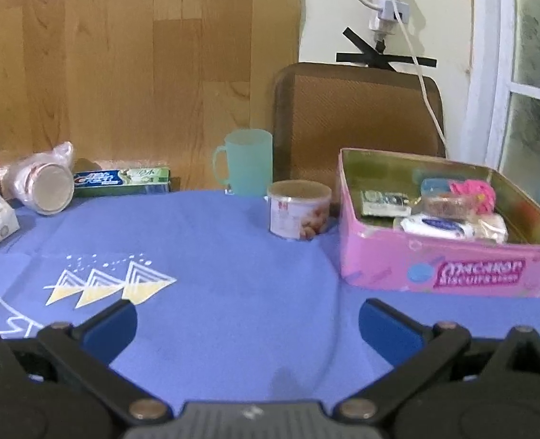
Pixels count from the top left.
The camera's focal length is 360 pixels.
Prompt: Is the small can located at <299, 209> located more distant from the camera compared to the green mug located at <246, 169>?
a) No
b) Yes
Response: a)

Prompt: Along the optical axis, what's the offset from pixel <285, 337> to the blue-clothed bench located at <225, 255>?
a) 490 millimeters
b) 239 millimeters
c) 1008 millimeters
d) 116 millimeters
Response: d)

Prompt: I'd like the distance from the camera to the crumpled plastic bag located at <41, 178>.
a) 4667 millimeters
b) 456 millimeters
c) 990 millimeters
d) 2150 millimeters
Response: b)

